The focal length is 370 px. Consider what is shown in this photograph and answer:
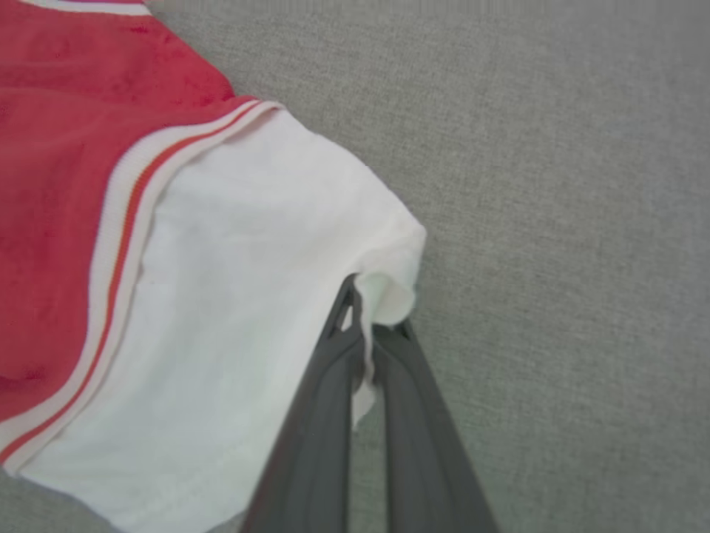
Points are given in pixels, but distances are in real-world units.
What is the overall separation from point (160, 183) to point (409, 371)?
11.3 centimetres

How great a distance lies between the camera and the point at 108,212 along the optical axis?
128mm

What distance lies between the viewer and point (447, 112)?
156mm

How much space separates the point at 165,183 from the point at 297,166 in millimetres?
48

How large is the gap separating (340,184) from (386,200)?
18mm

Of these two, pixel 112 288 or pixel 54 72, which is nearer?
pixel 112 288

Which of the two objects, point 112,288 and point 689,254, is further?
point 689,254

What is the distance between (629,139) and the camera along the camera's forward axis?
6.26 inches

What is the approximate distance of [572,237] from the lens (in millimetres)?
146

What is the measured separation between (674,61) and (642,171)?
0.252 feet

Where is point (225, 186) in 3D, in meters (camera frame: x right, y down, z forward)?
(-0.048, -0.030, 0.133)

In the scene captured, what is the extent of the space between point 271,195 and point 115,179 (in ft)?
0.185

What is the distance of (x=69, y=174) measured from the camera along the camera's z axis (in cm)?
13.3

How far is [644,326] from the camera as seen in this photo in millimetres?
139

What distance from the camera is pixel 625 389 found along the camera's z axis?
0.440 ft

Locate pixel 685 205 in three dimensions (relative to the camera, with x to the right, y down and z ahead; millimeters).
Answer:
(149, -27, 153)

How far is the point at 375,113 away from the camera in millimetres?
154

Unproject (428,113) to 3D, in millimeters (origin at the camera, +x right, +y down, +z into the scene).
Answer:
(32, -67, 155)

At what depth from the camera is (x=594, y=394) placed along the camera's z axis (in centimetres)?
13.3

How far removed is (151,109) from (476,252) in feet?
0.477

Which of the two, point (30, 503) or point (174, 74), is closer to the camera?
point (30, 503)
